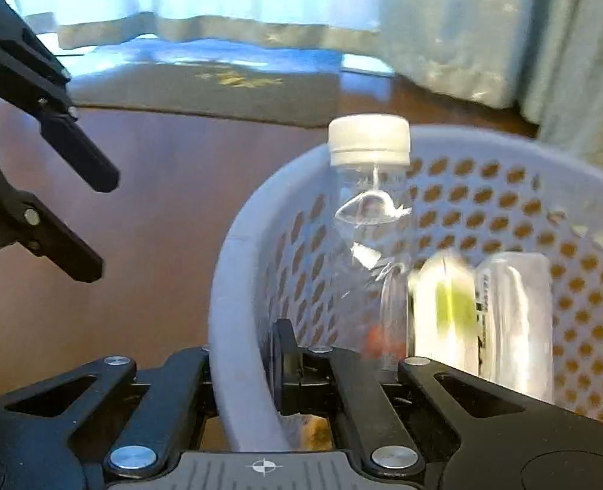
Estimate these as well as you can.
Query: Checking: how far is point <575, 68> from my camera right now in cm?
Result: 44
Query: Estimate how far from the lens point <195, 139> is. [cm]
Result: 59
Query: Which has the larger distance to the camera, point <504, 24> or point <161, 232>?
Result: point <504, 24>
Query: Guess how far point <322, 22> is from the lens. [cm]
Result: 76
